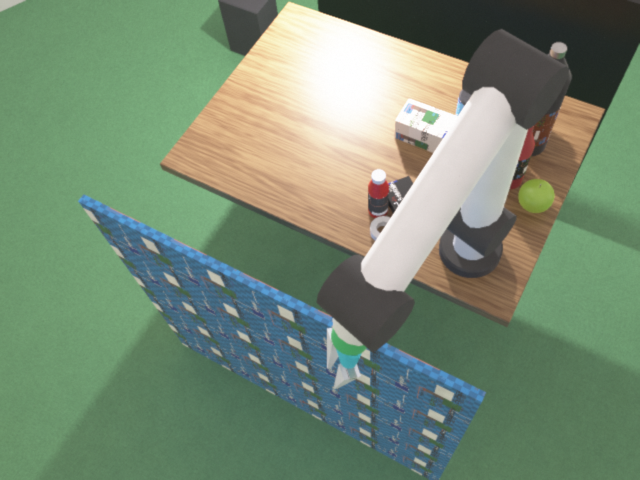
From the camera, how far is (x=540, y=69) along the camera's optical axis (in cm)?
90.6

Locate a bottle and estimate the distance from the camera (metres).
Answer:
(378, 194), 1.424 metres

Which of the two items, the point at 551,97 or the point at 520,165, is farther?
the point at 520,165

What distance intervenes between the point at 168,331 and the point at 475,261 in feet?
4.078

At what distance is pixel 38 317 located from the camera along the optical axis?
2318 millimetres

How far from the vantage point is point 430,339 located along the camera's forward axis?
2.177m

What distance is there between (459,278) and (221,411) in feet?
3.409

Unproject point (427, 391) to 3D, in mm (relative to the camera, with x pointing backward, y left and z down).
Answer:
(-1267, -210, 296)

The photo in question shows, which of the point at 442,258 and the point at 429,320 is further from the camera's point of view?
the point at 429,320

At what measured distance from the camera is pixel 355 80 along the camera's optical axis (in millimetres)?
1725

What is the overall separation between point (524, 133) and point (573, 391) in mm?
1303

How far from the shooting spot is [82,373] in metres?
2.204

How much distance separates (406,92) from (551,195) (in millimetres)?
477

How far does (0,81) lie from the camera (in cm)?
289.9

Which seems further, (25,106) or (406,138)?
(25,106)

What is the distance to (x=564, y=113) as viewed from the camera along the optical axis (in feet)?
5.328

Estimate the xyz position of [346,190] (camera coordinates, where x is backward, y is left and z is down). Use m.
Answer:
(-1.557, -0.064, -0.119)

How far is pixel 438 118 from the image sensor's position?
155.8 cm
